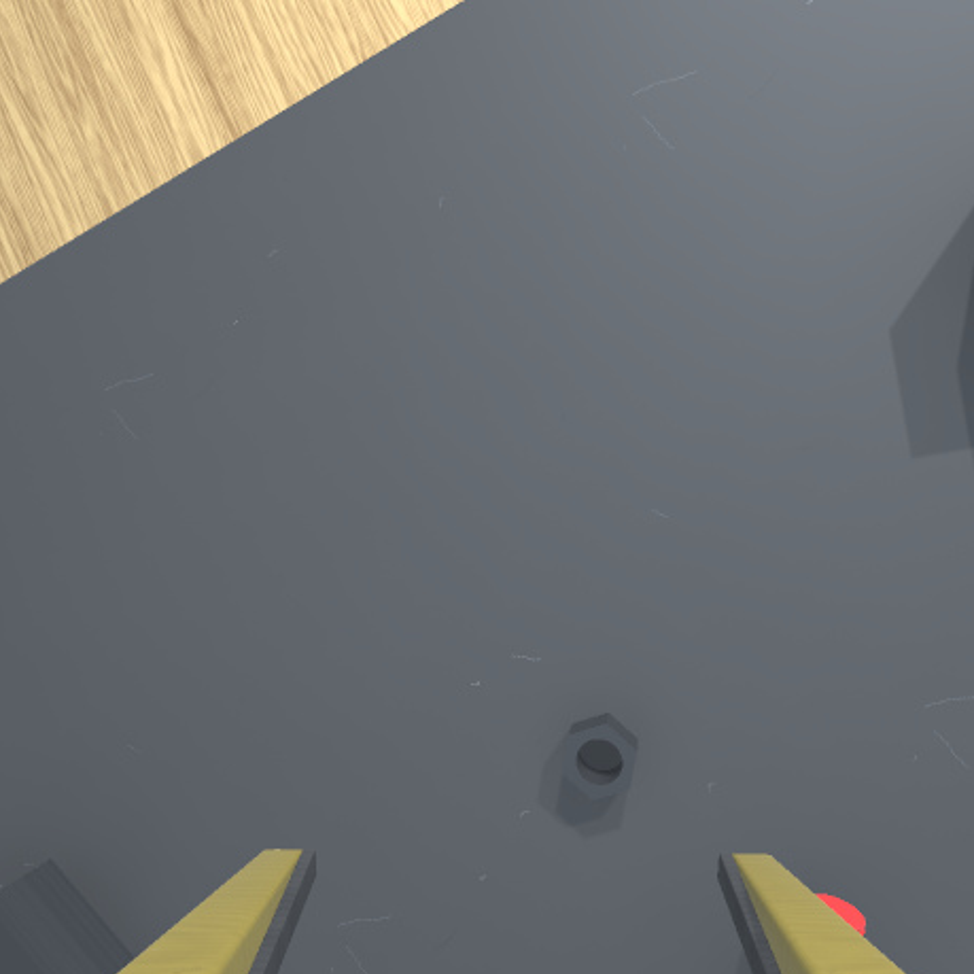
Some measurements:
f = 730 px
Q1. What is the vertical displacement of the block seen at (20, 955) from the gripper axis in the gripper's frame?
A1. Go 6.3 cm down.

Q2. Am I to the right of the block seen at (20, 955), meaning I should slide left? (yes/no)
A2. Yes

Q3. Give the along-axis distance from the fingertip plane to the block seen at (20, 955).
A3. 4.6 cm forward.

